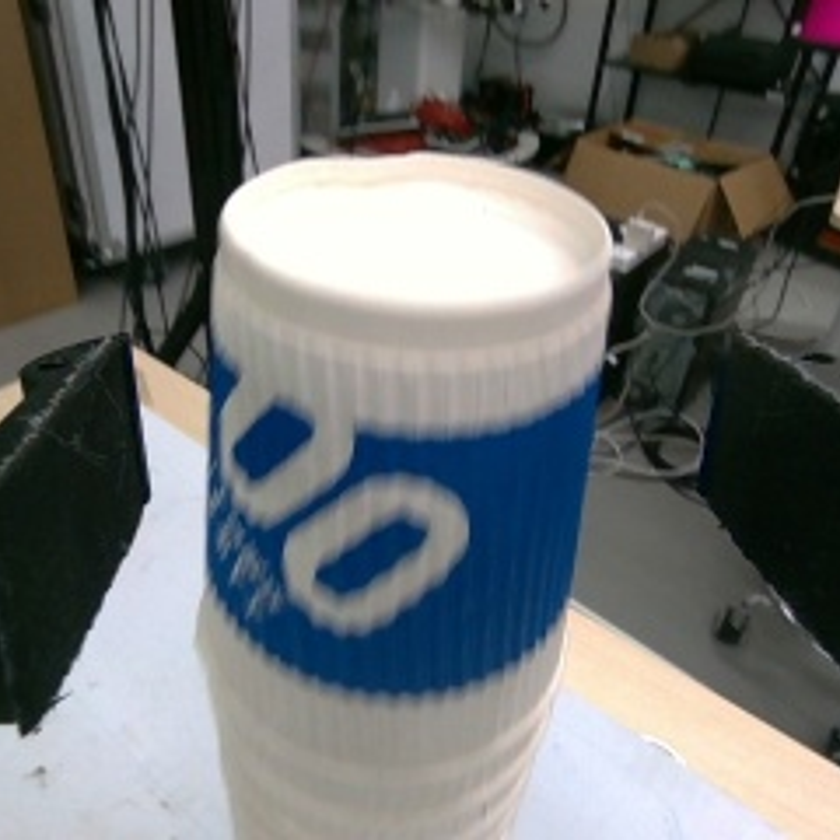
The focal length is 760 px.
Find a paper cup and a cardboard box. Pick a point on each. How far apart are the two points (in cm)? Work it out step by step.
Paper cup: at (404, 670), depth ≈ 12.0 cm
Cardboard box: at (705, 183), depth ≈ 223.1 cm
Offset across the image ≈ 125.0 cm
Depth offset = 223.1 − 12.0 = 211.1 cm
Distance = √(offset across the image² + depth offset²) = √(125.0² + 211.1²) = 245.3 cm
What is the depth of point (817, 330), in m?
2.13
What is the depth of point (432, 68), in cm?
313.5
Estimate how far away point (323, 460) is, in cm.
10.8
